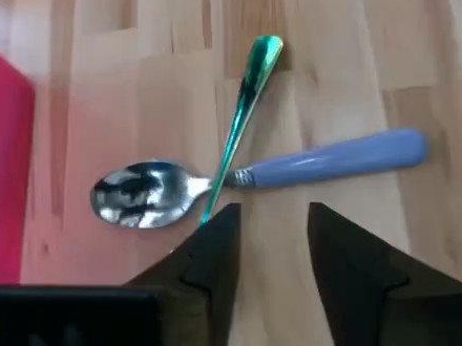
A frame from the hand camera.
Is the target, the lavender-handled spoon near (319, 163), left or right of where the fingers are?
right

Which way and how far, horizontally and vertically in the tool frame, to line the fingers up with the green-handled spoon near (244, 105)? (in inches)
left by 0.5 inches, then up by 0.8 inches

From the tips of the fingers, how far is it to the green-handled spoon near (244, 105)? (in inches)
approximately 3.4 inches

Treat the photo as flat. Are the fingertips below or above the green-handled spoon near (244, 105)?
below

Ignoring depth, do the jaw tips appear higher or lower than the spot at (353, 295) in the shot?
higher

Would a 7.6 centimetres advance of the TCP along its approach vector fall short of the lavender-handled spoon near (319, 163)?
nope

